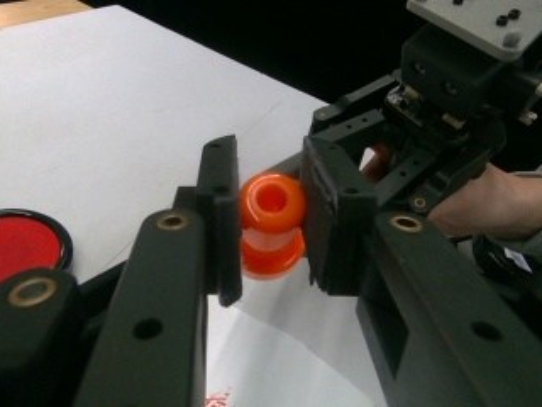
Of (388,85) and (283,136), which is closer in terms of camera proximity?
(388,85)

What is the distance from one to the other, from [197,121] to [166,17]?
0.468m

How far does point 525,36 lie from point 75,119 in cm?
31.5

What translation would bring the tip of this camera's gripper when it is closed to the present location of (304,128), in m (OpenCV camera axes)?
(0.041, -0.083, 0.323)

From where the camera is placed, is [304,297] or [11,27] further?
[11,27]

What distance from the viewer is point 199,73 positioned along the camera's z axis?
0.449 metres

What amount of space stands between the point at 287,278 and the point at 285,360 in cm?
5.9

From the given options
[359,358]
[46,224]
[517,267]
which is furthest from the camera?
[517,267]

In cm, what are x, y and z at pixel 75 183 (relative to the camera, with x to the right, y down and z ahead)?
(-14.3, -1.4, 25.8)

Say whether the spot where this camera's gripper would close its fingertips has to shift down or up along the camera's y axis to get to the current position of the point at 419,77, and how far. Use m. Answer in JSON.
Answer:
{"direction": "up", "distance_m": 0.057}

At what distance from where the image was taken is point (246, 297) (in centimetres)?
23.8

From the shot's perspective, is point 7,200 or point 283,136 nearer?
point 7,200

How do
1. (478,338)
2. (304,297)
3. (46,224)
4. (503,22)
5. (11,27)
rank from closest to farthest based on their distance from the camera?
1. (478,338)
2. (503,22)
3. (46,224)
4. (304,297)
5. (11,27)

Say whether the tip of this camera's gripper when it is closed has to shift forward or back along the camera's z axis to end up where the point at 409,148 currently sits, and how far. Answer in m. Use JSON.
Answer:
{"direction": "forward", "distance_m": 0.099}

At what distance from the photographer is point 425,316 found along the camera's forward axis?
0.182ft

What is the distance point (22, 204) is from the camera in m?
0.231

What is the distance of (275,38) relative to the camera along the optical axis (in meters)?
0.704

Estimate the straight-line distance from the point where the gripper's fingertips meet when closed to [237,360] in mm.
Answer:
135

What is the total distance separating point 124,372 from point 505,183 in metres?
0.253

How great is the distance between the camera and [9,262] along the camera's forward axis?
18.8 cm

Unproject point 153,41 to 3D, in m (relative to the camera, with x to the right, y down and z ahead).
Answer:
(-0.157, -0.215, 0.478)

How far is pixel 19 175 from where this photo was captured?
24.7 centimetres

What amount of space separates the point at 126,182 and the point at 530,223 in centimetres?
28.4

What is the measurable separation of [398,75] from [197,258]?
19.6cm

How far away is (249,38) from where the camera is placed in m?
0.711

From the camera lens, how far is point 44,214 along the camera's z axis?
0.707ft

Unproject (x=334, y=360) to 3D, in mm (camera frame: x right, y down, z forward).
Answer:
(38, 95, 226)
